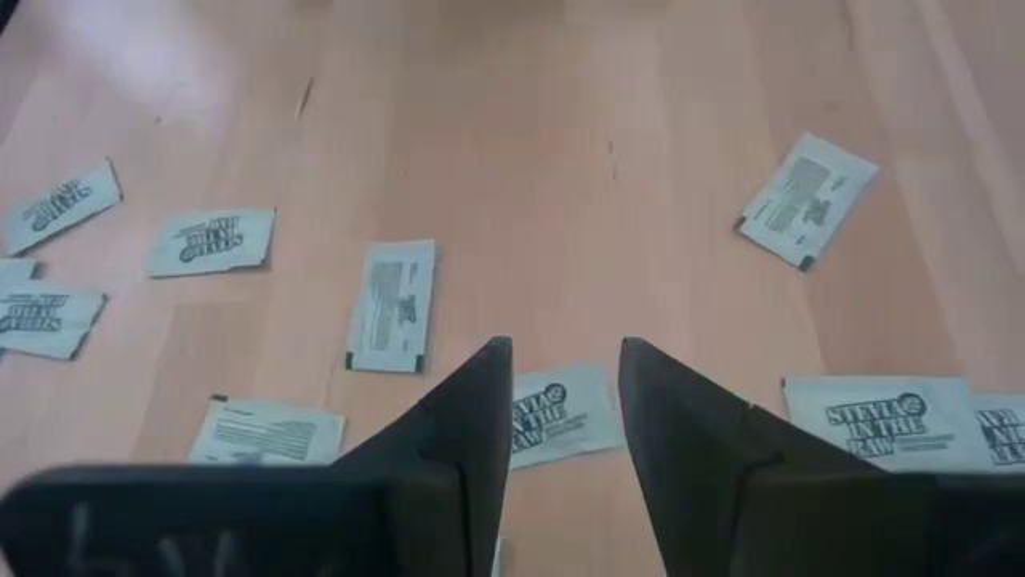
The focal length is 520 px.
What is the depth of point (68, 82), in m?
0.320
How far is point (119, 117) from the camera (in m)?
0.302
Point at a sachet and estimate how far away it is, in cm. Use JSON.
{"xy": [553, 414], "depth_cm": 20.5}
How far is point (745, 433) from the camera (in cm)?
6.7
